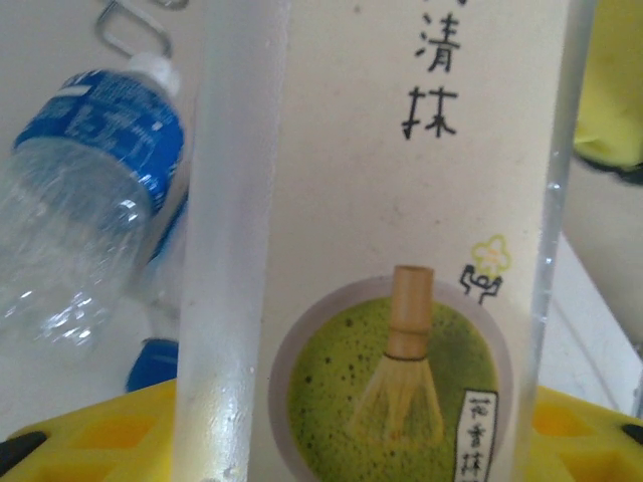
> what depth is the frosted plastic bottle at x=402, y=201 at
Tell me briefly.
Around 5.2 centimeters.
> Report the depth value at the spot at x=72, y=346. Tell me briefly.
Depth: 14.5 centimeters.
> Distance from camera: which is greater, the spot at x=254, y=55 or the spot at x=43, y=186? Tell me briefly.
Looks like the spot at x=43, y=186.
